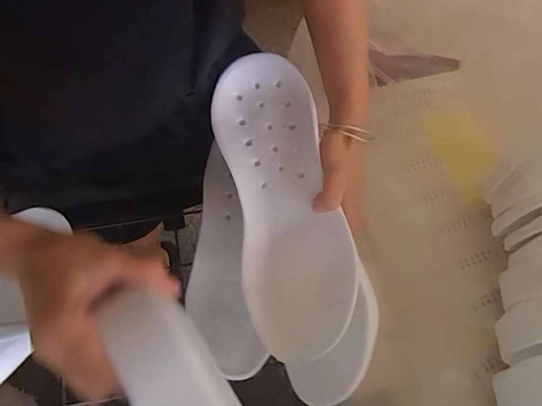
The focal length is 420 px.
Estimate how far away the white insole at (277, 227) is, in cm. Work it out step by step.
Edges: (257, 54), (314, 358)
Physical size ~ 30.3 cm
Size in pixels = sqrt((314 - 257)**2 + (358 - 54)**2) = 309 px
Distance from the camera = focal length * physical size / size in pixels = 420 * 30.3 / 309 = 41.2 cm
